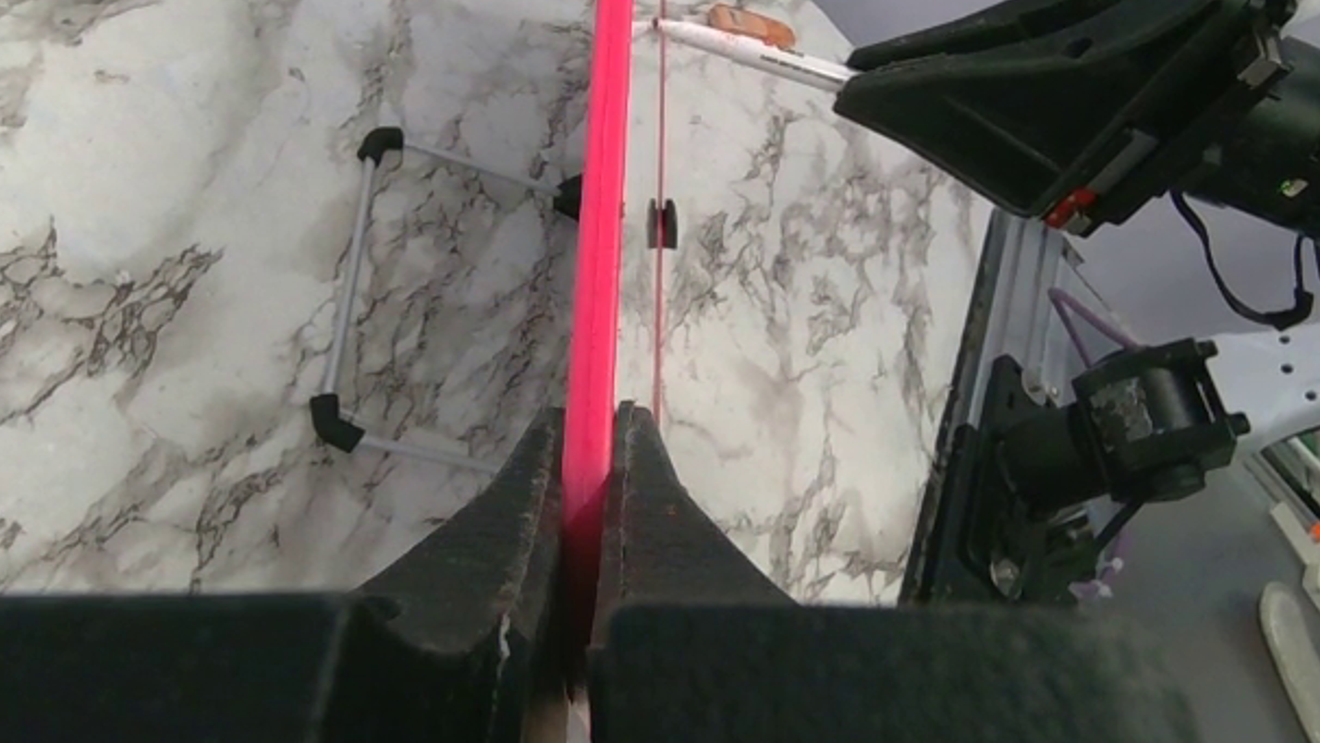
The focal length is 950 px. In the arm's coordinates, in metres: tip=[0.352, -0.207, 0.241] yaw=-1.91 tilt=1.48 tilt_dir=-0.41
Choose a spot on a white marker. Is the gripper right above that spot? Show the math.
White marker: pixel (813, 70)
Where the gripper would land: (214, 686)
Gap right in the image ≈ 0.117 m
Gap up in the image ≈ 0.193 m
Image right, in the arm's axes = (cos(yaw), sin(yaw)) = (cos(-1.91), sin(-1.91)) = (-0.333, -0.943)
Image up, in the arm's axes = (-sin(yaw), cos(yaw)) = (0.943, -0.333)
Move = gap right × image right + gap up × image up = 0.117 × (-0.333, -0.943) + 0.193 × (0.943, -0.333) = (0.143, -0.175) m
Goal = tip + move = (0.352, -0.207) + (0.143, -0.175) = (0.495, -0.382) m
Length of the move = √(0.143² + (-0.175)²) = 0.226 m
Lined up (within 0.02 m)? 0.226 ≥ 0.02, so no
